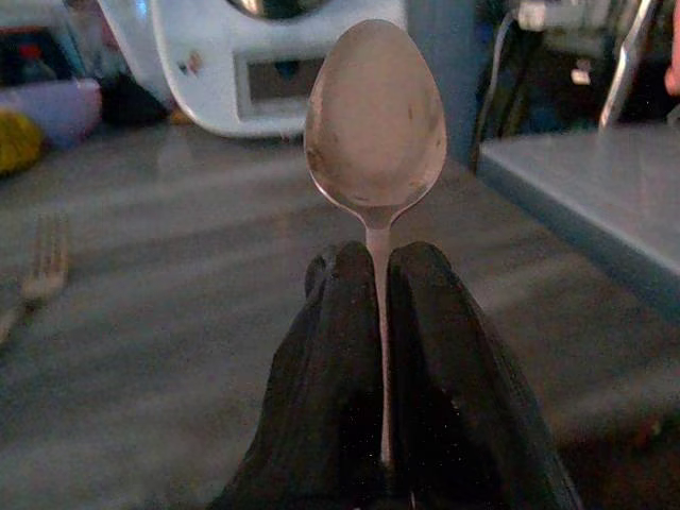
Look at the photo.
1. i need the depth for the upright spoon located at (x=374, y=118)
123 millimetres
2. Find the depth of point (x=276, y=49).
499 millimetres
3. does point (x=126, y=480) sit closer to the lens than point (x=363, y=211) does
no
